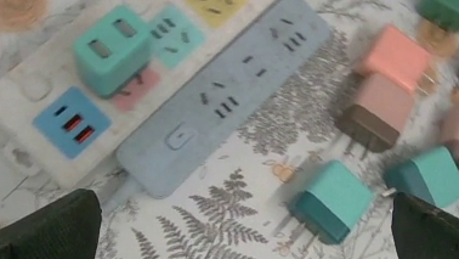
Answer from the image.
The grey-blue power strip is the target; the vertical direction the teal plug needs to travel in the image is down.
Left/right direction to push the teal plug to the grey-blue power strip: right.
